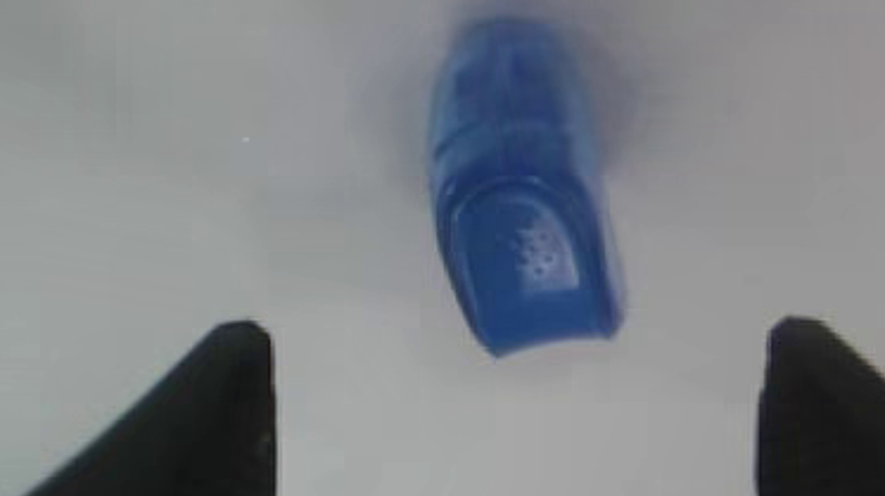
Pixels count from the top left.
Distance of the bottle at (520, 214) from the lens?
approximately 12.6 cm
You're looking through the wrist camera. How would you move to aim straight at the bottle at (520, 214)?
right 0.0 cm, then up 1.6 cm
